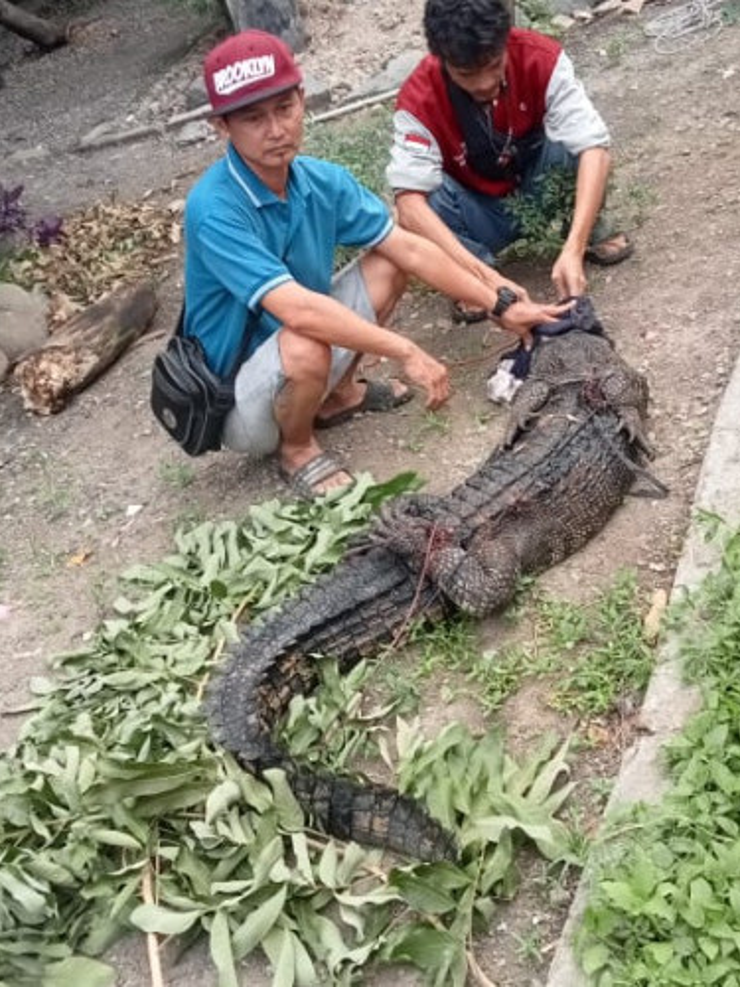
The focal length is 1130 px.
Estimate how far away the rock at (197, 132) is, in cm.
879.7
